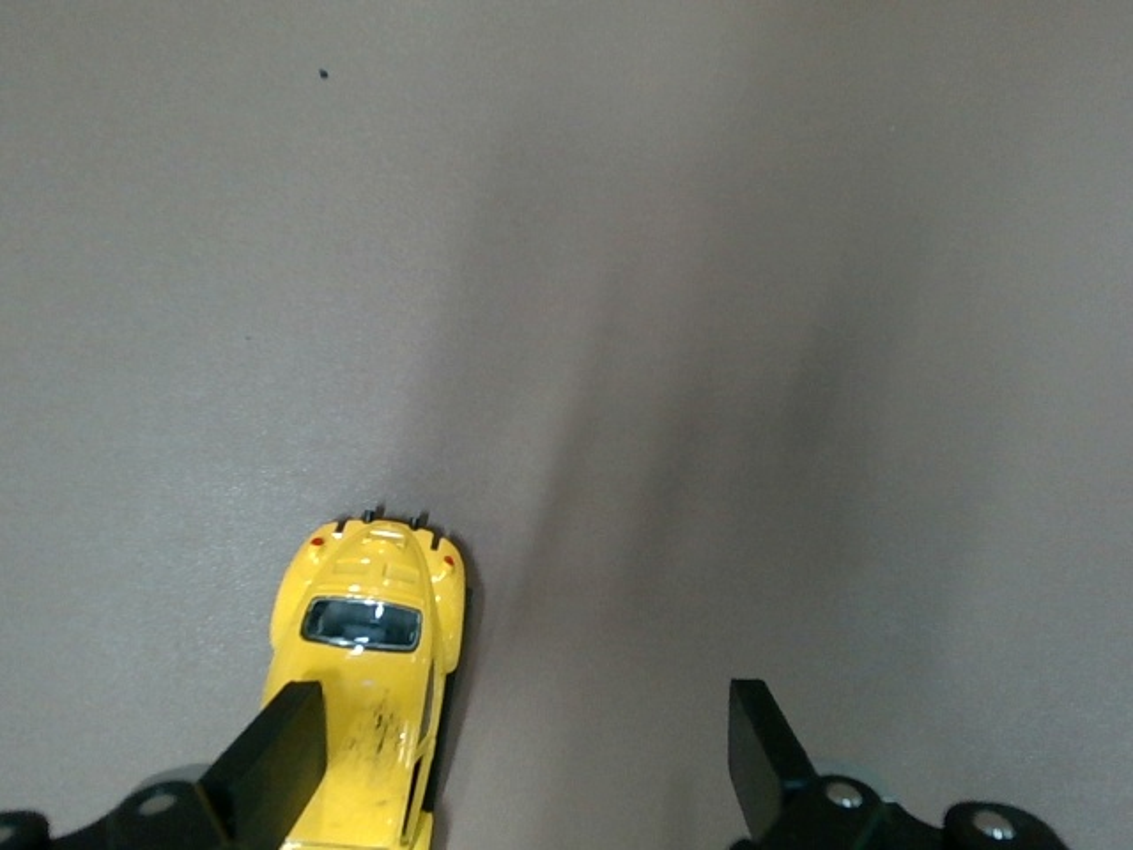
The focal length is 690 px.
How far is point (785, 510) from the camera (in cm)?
20.4
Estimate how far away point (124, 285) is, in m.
0.180
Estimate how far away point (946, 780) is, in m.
0.210
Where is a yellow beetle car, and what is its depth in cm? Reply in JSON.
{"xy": [367, 618], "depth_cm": 15.5}
